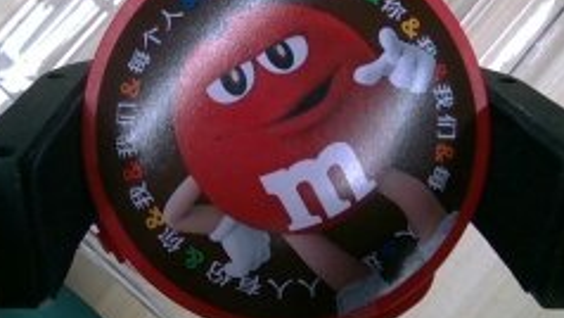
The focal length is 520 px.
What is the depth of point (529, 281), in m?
0.077
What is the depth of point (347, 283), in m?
0.076
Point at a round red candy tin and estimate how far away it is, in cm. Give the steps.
Location: (287, 122)
Edges: (84, 130), (486, 130)
Size in pixels = 486 - 84 = 402 px
Actual size ≈ 6.2 cm
Depth = focal length * actual size / size in pixels = 520 * 6.2 / 402 = 8.0 cm
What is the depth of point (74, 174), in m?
0.081
